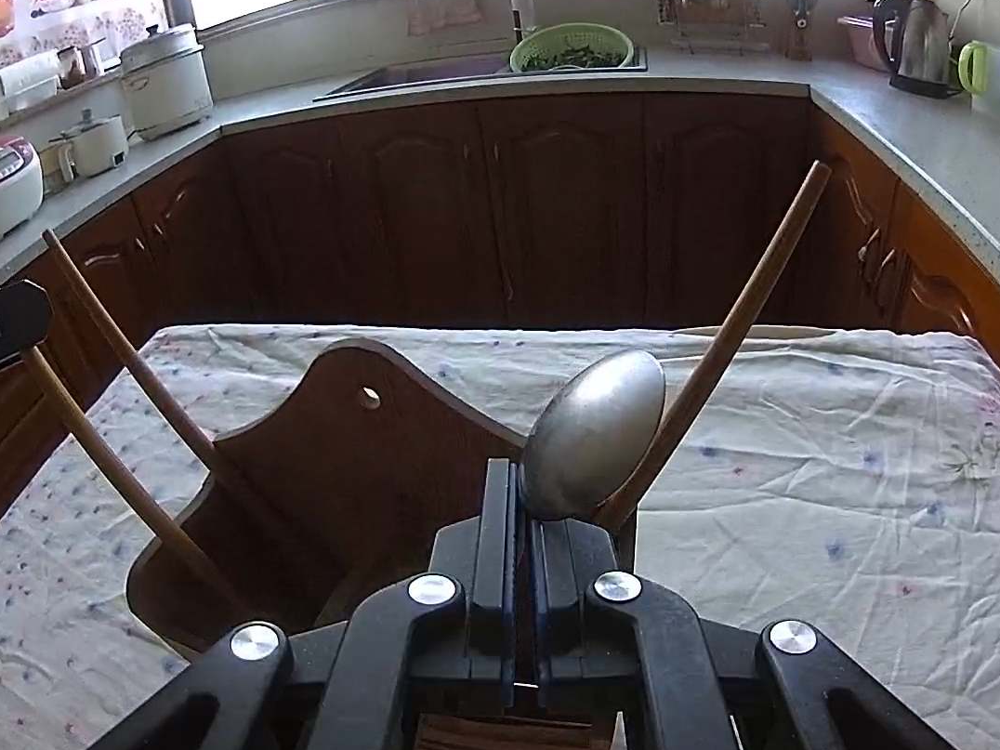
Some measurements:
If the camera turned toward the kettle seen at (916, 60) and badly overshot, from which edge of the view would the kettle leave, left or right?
Left

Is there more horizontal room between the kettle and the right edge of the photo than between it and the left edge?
No

